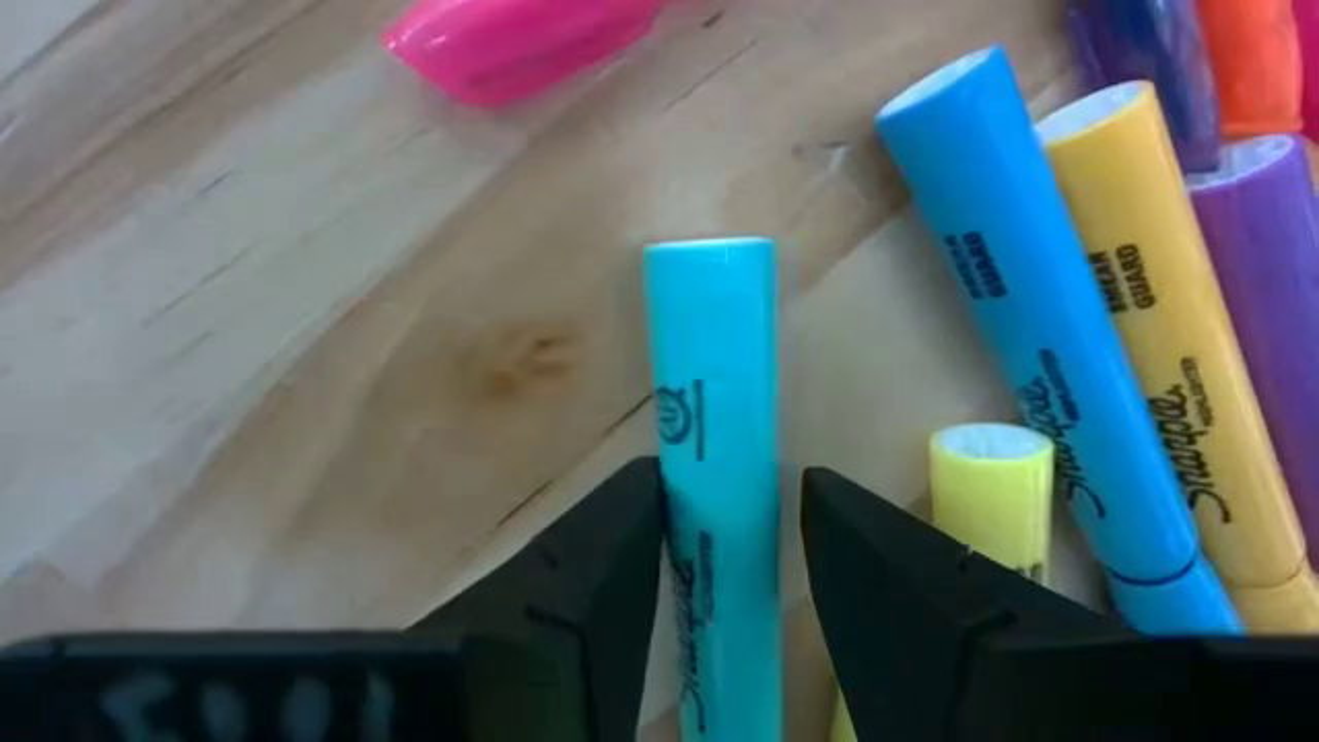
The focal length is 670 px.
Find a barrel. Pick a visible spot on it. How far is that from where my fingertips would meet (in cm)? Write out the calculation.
Where the fingertips would meet: at (727, 493), depth ~ 11.0 cm
Barrel: at (720, 547), depth ~ 9.4 cm
Ahead = object depth - fingertip depth = 9.4 - 11.0 = -1.6 cm
Right of the fingertips ~ -0.2 cm
Down from the fingertips ~ 0.5 cm
Straight-line distance = sqrt(ahead**2 + right**2 + down**2) = sqrt((-1.6)**2 + (-0.2)**2 + 0.5**2) = 1.7 cm
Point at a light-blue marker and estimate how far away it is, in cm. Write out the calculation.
Pixel: (709, 413)
Opposite edges: (666, 491), (777, 489)
Size in the image = sqrt((777 - 666)**2 + (491 - 489)**2) = 111 px
Physical size ~ 1.6 cm
Distance = focal length * physical size / size in the image = 670 * 1.6 / 111 = 9.7 cm
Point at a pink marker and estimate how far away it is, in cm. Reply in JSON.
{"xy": [516, 42], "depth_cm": 8.3}
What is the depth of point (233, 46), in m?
0.083
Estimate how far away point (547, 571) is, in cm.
6.9
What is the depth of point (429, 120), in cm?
8.9
